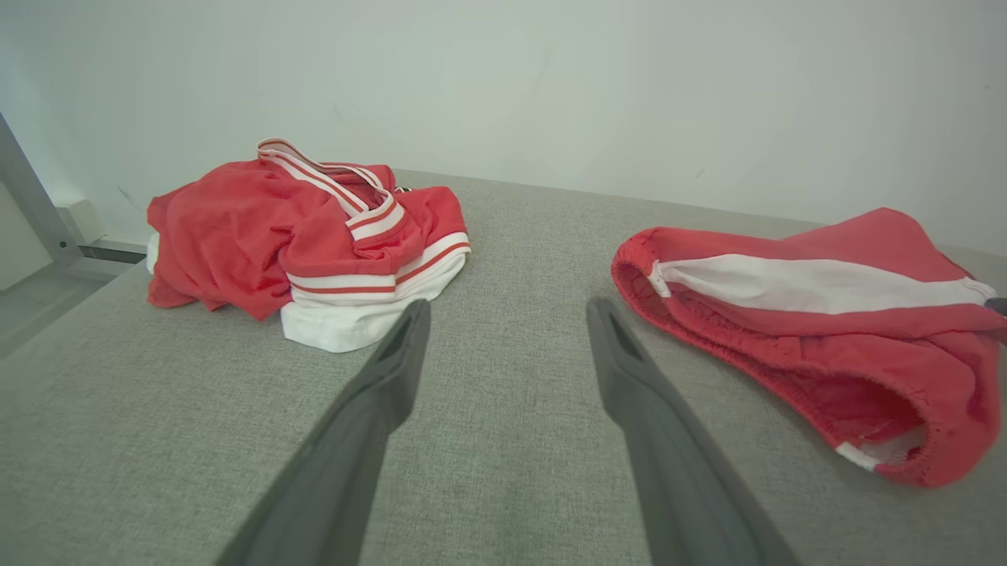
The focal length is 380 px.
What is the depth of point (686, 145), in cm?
59.1
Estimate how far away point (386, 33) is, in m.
0.542
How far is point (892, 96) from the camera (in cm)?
52.2
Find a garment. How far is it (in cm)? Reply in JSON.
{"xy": [292, 237], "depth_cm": 23.2}
